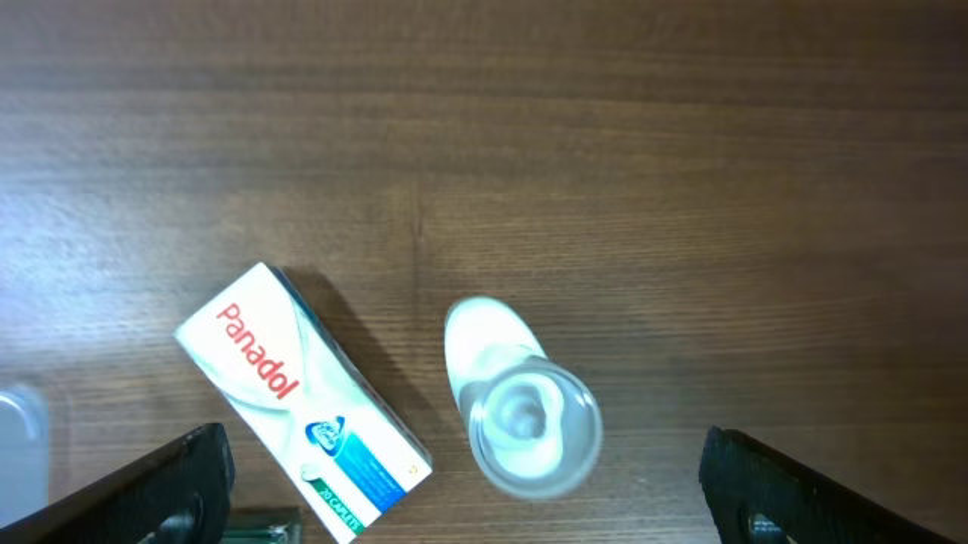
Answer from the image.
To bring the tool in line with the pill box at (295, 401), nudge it left.
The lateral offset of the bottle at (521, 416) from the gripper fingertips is 1 cm right.
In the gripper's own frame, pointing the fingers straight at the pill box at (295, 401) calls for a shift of 8 cm left and 7 cm down.
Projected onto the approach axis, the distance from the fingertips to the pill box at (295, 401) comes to 9 cm.
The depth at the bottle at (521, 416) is 11 cm.
